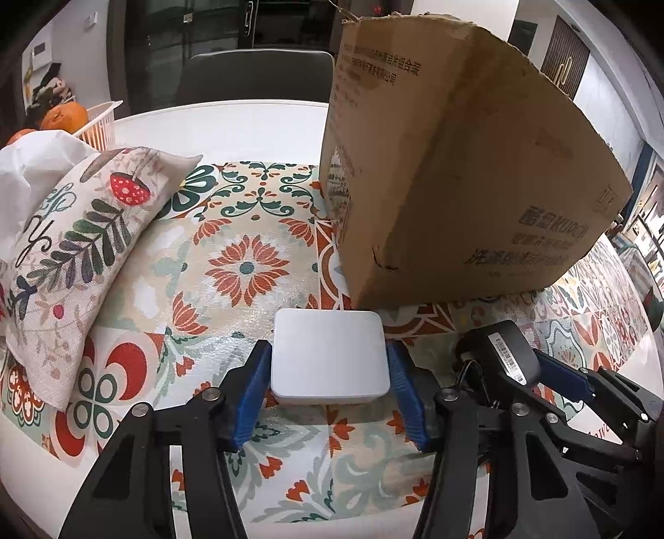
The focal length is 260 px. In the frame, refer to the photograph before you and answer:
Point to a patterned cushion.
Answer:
(79, 248)

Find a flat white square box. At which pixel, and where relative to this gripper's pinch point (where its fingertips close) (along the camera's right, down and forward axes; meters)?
(329, 356), offset (0.000, -0.002, -0.020)

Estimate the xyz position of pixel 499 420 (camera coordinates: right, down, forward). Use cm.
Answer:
(5.7, 4.6, 6.2)

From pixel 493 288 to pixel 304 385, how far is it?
0.491ft

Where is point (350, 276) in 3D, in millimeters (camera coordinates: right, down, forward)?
(13, -3, 151)

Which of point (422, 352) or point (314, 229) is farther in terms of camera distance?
point (314, 229)

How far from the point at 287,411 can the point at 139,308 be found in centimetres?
11.1

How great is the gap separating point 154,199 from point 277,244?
10.5 centimetres

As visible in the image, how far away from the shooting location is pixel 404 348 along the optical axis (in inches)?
4.27

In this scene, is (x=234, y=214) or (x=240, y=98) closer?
(x=234, y=214)

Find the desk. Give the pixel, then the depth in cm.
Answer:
(257,124), 31.2 cm

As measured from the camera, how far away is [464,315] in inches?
6.45

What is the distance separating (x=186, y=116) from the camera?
326 millimetres

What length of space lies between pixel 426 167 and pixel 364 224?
0.050 m

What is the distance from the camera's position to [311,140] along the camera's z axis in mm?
291

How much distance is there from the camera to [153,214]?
157 mm

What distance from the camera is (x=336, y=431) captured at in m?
0.111

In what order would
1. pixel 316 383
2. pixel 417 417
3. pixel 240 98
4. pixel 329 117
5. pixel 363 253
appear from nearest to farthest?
pixel 417 417
pixel 316 383
pixel 363 253
pixel 329 117
pixel 240 98

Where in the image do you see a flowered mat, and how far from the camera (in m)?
[233,265], 0.159 m

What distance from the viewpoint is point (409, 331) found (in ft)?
0.493

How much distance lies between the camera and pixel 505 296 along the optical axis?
18.2 centimetres
